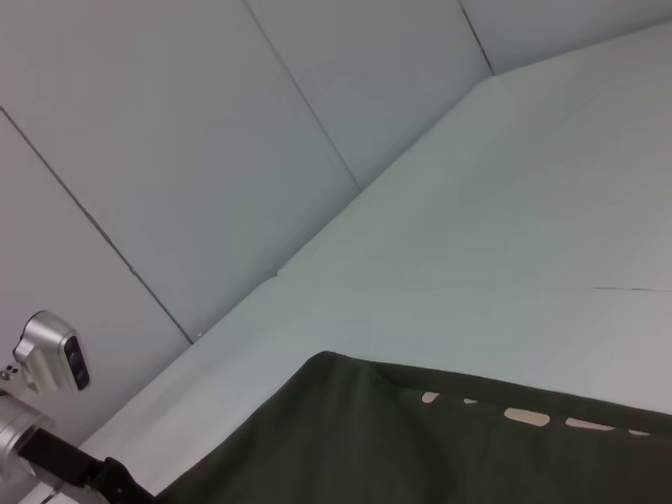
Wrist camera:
Guess how far the spot at 506,365 is from the lens.
1) 498 mm 2) 252 mm 3) 985 mm
Answer: 1) 498 mm
I'm checking: the spot at 523,230 further than 280 mm from the camera?
1) No 2) Yes
Answer: 2) Yes
Is the camera closer to the spot at 402,441 than to the spot at 256,60?
1) Yes 2) No
Answer: 1) Yes
